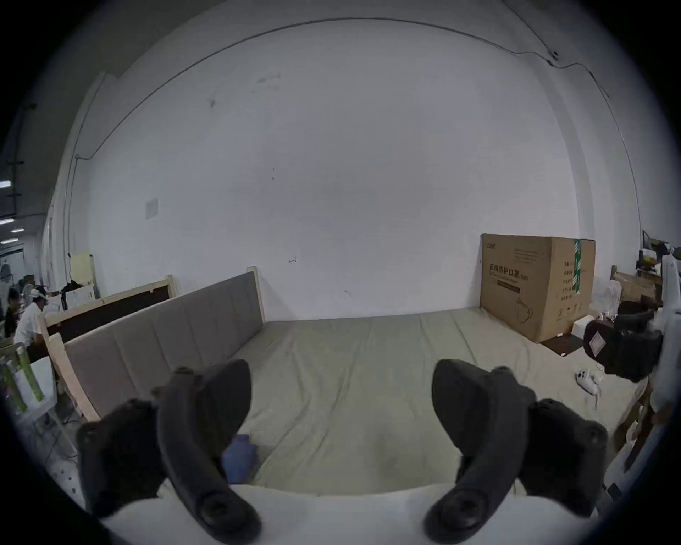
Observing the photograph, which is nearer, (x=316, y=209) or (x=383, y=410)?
(x=383, y=410)

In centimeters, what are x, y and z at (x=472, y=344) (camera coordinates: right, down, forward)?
(59.8, 32.3, 75.3)

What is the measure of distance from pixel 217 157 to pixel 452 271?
5.995 feet

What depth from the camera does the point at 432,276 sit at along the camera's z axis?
1192 millimetres

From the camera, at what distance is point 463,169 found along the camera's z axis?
104.5 centimetres

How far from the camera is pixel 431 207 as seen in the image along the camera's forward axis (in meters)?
1.118

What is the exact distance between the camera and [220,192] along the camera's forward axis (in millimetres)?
1182

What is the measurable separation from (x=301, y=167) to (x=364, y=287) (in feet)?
2.773

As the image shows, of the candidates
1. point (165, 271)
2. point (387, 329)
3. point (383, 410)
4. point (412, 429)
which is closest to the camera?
point (412, 429)

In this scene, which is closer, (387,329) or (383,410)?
(383,410)

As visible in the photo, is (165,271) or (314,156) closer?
(314,156)

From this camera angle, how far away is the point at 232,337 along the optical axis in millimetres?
885

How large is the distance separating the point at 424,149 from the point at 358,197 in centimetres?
54.6

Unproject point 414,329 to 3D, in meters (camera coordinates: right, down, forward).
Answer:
(0.390, 0.295, 1.002)

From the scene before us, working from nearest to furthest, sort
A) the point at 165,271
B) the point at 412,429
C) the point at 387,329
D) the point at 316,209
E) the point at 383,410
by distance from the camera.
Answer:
the point at 412,429
the point at 383,410
the point at 387,329
the point at 316,209
the point at 165,271

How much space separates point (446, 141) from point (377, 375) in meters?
1.396

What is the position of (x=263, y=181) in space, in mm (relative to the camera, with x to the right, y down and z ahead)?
(-502, -595, 1156)

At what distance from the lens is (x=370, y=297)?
1238mm

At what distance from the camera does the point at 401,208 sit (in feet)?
3.721

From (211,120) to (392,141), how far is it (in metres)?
1.404

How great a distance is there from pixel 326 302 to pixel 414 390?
0.800 meters

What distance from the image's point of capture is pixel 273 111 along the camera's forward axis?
105.7 centimetres

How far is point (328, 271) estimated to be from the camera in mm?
1228
